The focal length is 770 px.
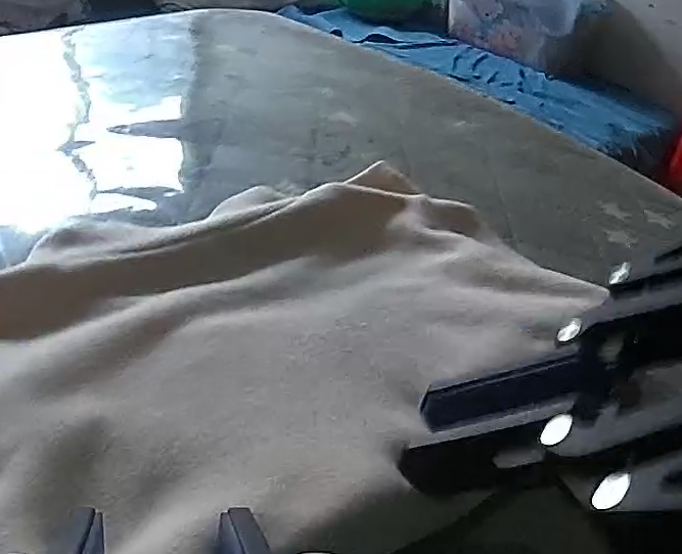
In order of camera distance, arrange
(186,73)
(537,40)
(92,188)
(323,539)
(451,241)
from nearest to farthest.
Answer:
(323,539) → (451,241) → (92,188) → (186,73) → (537,40)

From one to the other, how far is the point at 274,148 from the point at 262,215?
0.15 metres

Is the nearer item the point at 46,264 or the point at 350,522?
the point at 350,522

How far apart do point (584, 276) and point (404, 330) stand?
163mm

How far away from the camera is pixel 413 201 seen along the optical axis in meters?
0.32

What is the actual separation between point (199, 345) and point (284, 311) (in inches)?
1.32

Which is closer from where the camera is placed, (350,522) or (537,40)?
(350,522)

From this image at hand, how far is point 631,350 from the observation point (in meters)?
0.19

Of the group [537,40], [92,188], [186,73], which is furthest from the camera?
[537,40]

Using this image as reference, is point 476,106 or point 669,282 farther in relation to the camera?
point 476,106

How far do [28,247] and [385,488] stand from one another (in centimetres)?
19.2

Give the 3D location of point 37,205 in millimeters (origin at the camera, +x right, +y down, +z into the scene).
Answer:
(-137, -34, 323)

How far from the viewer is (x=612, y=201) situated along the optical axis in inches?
17.87

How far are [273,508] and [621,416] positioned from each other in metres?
0.08

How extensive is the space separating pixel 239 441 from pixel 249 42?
20.20 inches

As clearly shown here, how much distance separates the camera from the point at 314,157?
1.395 ft

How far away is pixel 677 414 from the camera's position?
14.6 cm

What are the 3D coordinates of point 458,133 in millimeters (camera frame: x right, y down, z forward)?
(82, -97, 504)

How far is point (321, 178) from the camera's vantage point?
402 millimetres

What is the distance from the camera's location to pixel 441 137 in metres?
0.49

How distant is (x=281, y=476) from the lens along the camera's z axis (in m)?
0.17

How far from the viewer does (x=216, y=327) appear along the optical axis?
0.22 m

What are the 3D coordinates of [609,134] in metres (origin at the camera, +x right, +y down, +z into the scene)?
(0.629, -0.328, 1.636)
